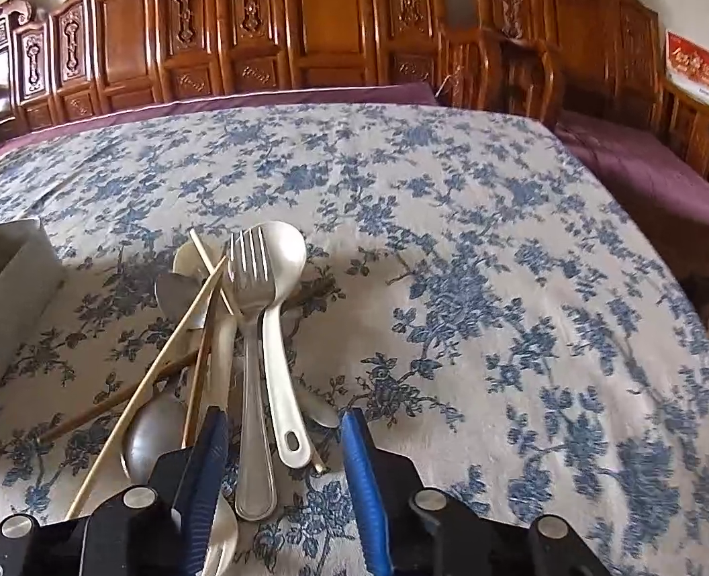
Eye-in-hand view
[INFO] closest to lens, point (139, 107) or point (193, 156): point (193, 156)
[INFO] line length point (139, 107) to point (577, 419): 57.3 in
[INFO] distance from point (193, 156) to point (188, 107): 29.6 in
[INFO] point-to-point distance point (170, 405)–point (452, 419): 5.7 in
